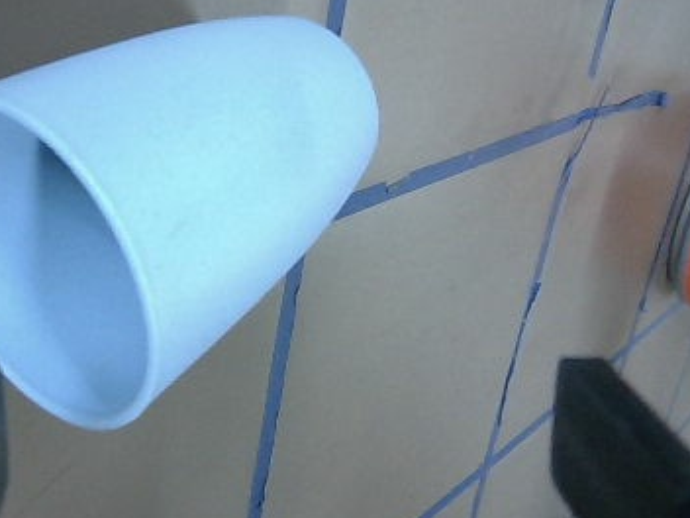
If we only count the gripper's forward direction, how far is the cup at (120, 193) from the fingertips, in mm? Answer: 13 mm
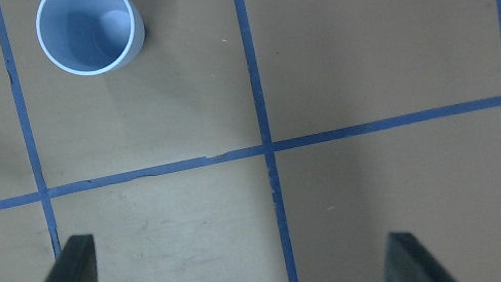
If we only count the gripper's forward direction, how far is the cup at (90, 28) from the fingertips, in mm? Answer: 328 mm
